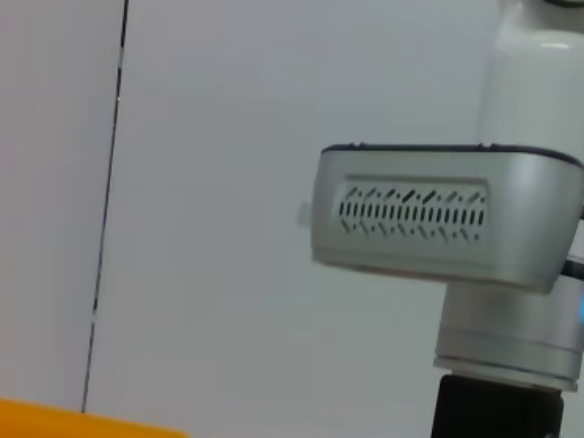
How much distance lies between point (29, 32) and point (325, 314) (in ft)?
1.100

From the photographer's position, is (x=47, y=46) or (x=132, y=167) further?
(x=132, y=167)

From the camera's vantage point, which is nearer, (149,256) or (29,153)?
(29,153)

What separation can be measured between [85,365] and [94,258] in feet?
0.330

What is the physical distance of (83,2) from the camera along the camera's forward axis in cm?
83.6

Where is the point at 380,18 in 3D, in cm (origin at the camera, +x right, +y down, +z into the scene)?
(7.6, -17.3, 83.6)

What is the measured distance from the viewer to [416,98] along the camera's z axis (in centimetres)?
82.5

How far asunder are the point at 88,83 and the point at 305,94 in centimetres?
19.1

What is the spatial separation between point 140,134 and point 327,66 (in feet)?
0.601

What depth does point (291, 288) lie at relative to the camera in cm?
84.3

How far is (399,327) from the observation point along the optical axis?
0.816 metres

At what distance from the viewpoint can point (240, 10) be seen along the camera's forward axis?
867 millimetres

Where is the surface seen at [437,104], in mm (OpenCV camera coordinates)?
(123, -97, 820)

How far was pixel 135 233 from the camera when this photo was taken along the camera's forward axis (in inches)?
34.81

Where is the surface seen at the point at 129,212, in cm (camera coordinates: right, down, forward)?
(-15.0, -0.6, 88.6)

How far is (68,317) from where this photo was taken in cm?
85.6

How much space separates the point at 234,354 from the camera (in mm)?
852

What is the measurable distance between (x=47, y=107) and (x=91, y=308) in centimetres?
19.9

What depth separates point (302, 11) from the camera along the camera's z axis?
0.853m

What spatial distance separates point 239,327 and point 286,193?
12.7cm
